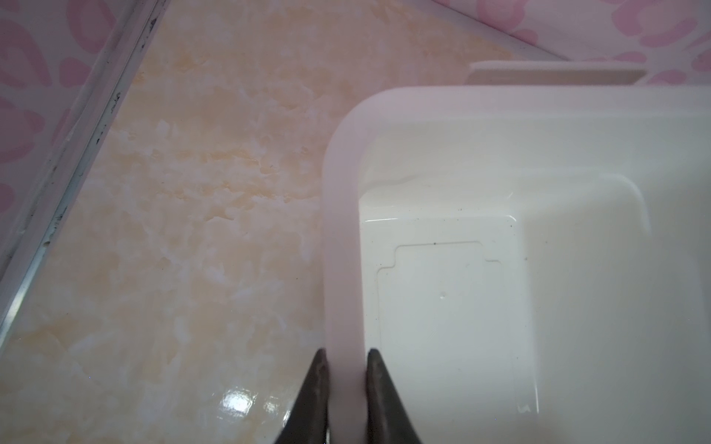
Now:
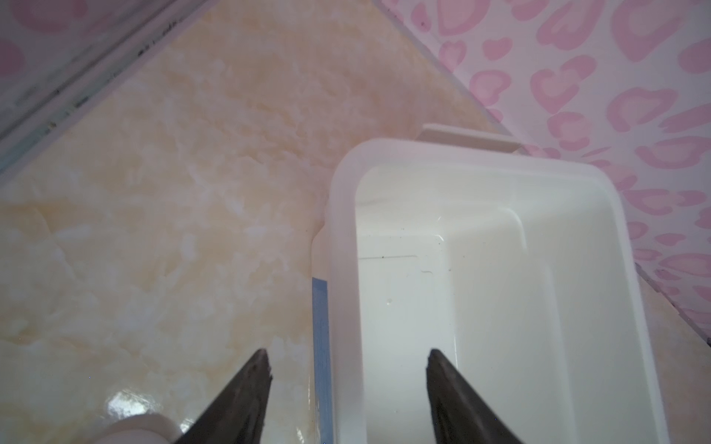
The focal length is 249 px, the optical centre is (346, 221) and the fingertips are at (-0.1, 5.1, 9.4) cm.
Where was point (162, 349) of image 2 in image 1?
[183, 434]
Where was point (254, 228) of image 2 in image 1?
[241, 293]
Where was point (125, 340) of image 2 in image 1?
[150, 432]
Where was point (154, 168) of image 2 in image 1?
[130, 261]
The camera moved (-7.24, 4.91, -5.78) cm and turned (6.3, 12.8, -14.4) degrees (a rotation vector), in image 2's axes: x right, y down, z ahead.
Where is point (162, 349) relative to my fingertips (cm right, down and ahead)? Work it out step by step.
Same point in image 1: (183, 434)
Lens distortion: small
With the camera's turn undone = (183, 434) rotated by (-6.3, -12.8, 14.4) degrees = (-18, 475)
Shift in x = -18 - 162 = -180 px
Pixels from centre = -18 - 346 = -364 px
Depth = (focal length * move right - pixels from centre * move ahead) / shift = (249 * (-7.24) - (-364) * (-5.78)) / (-180) = (-1802.76 - 2103.92) / (-180) = -3906.68 / (-180) = 21.7 cm
Right of the camera: about -16.1 cm
Down from the camera: about 10.5 cm
From the fingertips = (right, down, depth) - fingertips = (-16.1, 10.5, 21.7) - (-0.1, 5.1, 9.4) = (-16.0, 5.4, 12.3) cm
Would closing now pinch that exact spot? no
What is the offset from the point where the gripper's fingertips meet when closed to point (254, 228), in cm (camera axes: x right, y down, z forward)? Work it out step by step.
Same point in image 1: (241, 293)
Lens distortion: small
With the camera's turn undone = (241, 293) rotated by (-6.3, -12.8, 14.4) degrees = (140, 295)
Shift in x = 140 - 254 = -114 px
Pixels from centre = 140 - 346 = -206 px
Depth = (focal length * move right - pixels from centre * move ahead) / shift = (249 * (-7.24) - (-206) * (-5.78)) / (-114) = (-1802.76 - 1190.68) / (-114) = -2993.44 / (-114) = 26.3 cm
Right of the camera = (x - centre x) * depth / focal length = (254 - 346) * 26.3 / 249 = -9.7 cm
Down from the camera = (y - centre y) * depth / focal length = (228 - 221) * 26.3 / 249 = 0.7 cm
From the fingertips = (right, down, depth) - fingertips = (-9.7, 0.7, 26.3) - (-0.1, 5.1, 9.4) = (-9.6, -4.4, 16.9) cm
Would closing now pinch that exact spot? no
